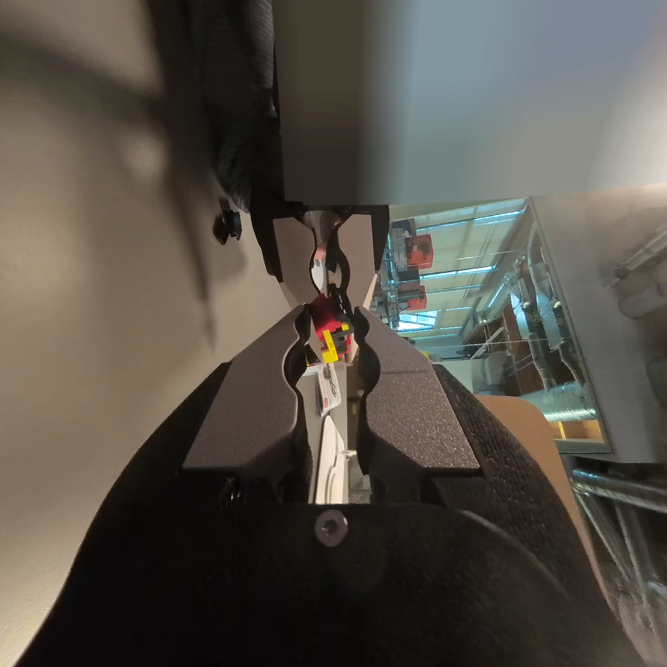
Can you tell if the booklet @ (326, 393) is more than 0.2 m away from the camera? Answer yes or no. Answer: yes
What is the depth value of the spot at pixel (603, 397), in meters? Number only. Answer: 2.341
What is the distance between the booklet @ (326, 393) and the spot at pixel (164, 96), measured point to point, in meters? Number only. Answer: 0.398
When you look at this photo, can you tell me which of the two, the spot at pixel (517, 403) or the spot at pixel (98, 504), is positioned farther away from the camera that took it? Answer: spot at pixel (517, 403)
Which is the closer of the two, the spot at pixel (460, 216) or the spot at pixel (578, 332)? Answer: spot at pixel (578, 332)
Could you estimate how far the spot at pixel (164, 96) is from the camera, in meters? Number only. Answer: 0.187
How far into the scene is the spot at pixel (131, 656), counting from the camera, in meters? Number only. Answer: 0.037
How far do you reckon the spot at pixel (603, 397) is from the spot at pixel (98, 504), in meters? Number only. Answer: 3.275
